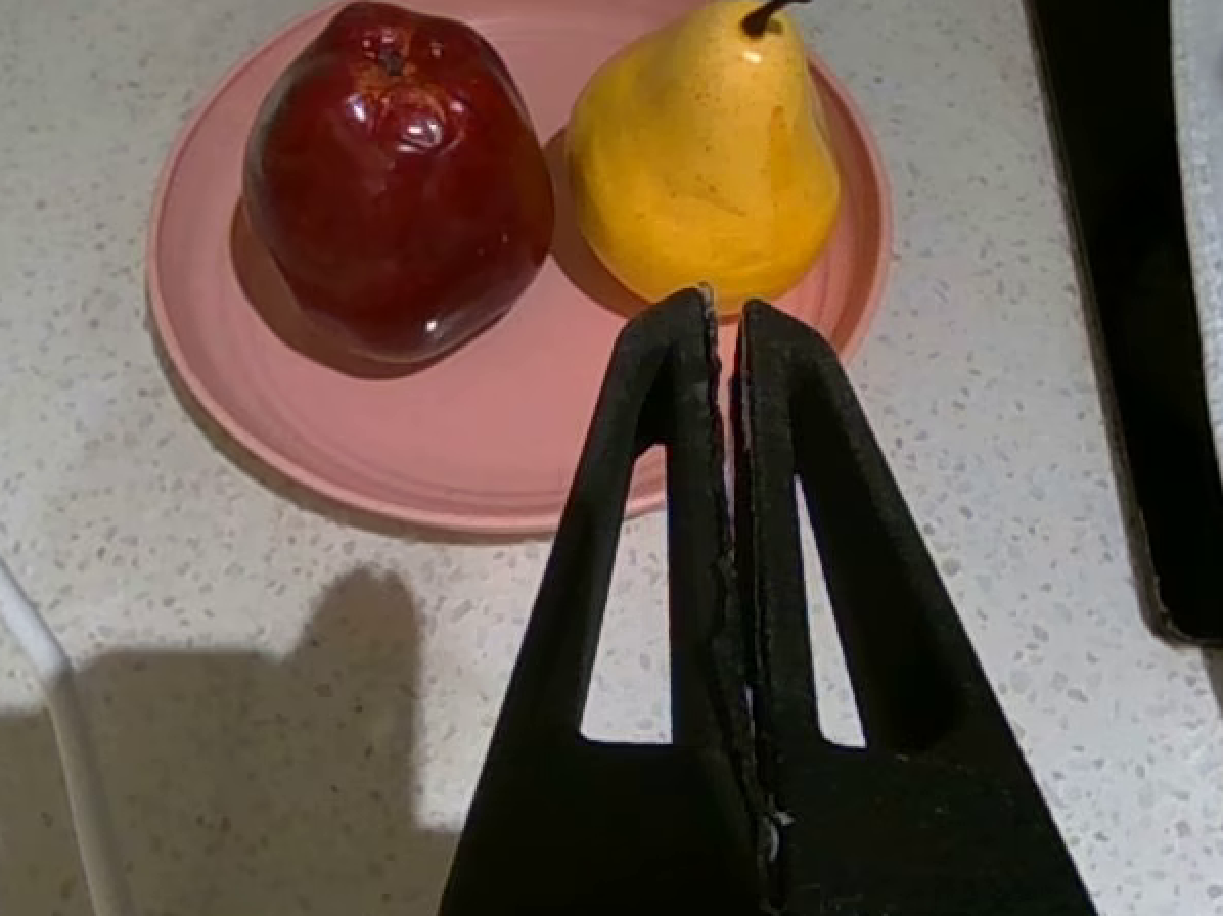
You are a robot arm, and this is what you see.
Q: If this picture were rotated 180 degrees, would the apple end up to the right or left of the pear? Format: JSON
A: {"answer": "right"}
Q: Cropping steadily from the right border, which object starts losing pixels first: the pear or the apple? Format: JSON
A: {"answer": "the pear"}
